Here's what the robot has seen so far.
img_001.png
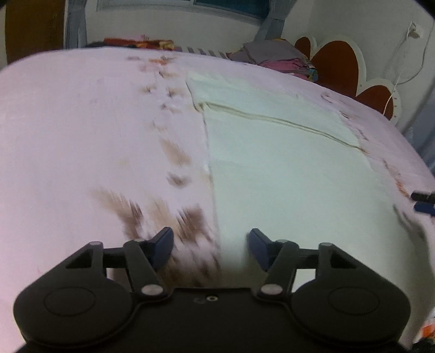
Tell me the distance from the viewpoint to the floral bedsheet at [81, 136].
217 mm
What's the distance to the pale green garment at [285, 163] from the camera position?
276 mm
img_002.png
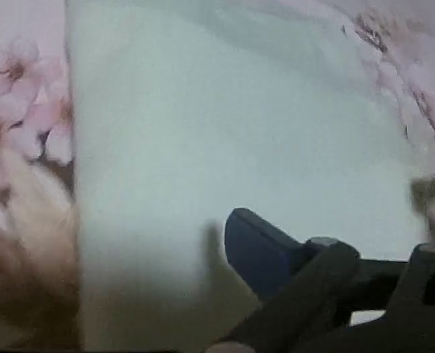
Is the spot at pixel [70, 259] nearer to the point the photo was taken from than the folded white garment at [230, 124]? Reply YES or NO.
YES
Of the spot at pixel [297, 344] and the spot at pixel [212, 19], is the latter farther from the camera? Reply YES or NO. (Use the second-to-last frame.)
YES
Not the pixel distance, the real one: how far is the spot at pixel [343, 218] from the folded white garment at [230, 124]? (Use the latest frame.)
68 mm
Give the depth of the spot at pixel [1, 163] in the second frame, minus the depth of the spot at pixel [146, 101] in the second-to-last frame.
-103 mm
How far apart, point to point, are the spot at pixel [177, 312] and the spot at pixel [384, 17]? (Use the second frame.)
424 mm
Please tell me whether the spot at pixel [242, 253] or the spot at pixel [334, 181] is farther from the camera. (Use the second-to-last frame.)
the spot at pixel [334, 181]
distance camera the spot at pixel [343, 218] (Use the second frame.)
226 mm
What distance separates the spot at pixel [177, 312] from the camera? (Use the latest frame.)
174 mm
